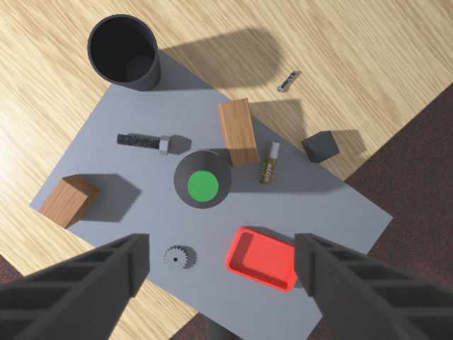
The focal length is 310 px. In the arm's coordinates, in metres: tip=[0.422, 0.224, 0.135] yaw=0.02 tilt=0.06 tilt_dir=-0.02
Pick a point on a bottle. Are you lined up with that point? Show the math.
Bottle: at (202, 179)
Where the gripper would land: (211, 190)
Error right in the image ≈ -0.009 m
Error up in the image ≈ 0.011 m
Image right, in the arm's axes = (cos(yaw), sin(yaw)) = (cos(0.02), sin(0.02)) = (1.000, 0.020)
Image up, in the arm's axes = (-sin(yaw), cos(yaw)) = (-0.020, 1.000)
Move = error right * image right + error up * image up = -0.009 * (1.000, 0.020) + 0.011 * (-0.020, 1.000) = (-0.009, 0.011) m
New position = tip + move = (0.422, 0.224) + (-0.009, 0.011) = (0.413, 0.235) m
Length of the move = sqrt((-0.009)^2 + 0.011^2) = 0.014 m
Lined up (within 0.02 m)? 0.014 < 0.02, so yes
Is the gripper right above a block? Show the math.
Block: at (238, 132)
Where the gripper would land: (211, 190)
Error right in the image ≈ 0.039 m
Error up in the image ≈ 0.060 m
Image right, in the arm's axes = (cos(yaw), sin(yaw)) = (cos(0.02), sin(0.02)) = (1.000, 0.020)
Image up, in the arm's axes = (-sin(yaw), cos(yaw)) = (-0.020, 1.000)
Move = error right * image right + error up * image up = 0.039 * (1.000, 0.020) + 0.060 * (-0.020, 1.000) = (0.038, 0.061) m
New position = tip + move = (0.422, 0.224) + (0.038, 0.061) = (0.460, 0.285) m
Length of the move = sqrt(0.038^2 + 0.061^2) = 0.072 m
Lined up (within 0.02 m)? 0.072 >= 0.02, so no
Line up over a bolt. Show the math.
Bolt: at (146, 142)
Where the gripper would land: (211, 190)
Error right in the image ≈ -0.089 m
Error up in the image ≈ 0.047 m
Image right, in the arm's axes = (cos(yaw), sin(yaw)) = (cos(0.02), sin(0.02)) = (1.000, 0.020)
Image up, in the arm's axes = (-sin(yaw), cos(yaw)) = (-0.020, 1.000)
Move = error right * image right + error up * image up = -0.089 * (1.000, 0.020) + 0.047 * (-0.020, 1.000) = (-0.090, 0.045) m
New position = tip + move = (0.422, 0.224) + (-0.090, 0.045) = (0.332, 0.269) m
Length of the move = sqrt((-0.090)^2 + 0.045^2) = 0.101 m
Already lined up (within 0.02 m)? 0.101 >= 0.02, so no
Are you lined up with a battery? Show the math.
Battery: at (270, 163)
Where the gripper would land: (211, 190)
Error right in the image ≈ 0.091 m
Error up in the image ≈ 0.016 m
Image right, in the arm's axes = (cos(yaw), sin(yaw)) = (cos(0.02), sin(0.02)) = (1.000, 0.020)
Image up, in the arm's axes = (-sin(yaw), cos(yaw)) = (-0.020, 1.000)
Move = error right * image right + error up * image up = 0.091 * (1.000, 0.020) + 0.016 * (-0.020, 1.000) = (0.091, 0.018) m
New position = tip + move = (0.422, 0.224) + (0.091, 0.018) = (0.513, 0.242) m
Length of the move = sqrt(0.091^2 + 0.018^2) = 0.093 m
Lined up (within 0.02 m)? 0.093 >= 0.02, so no
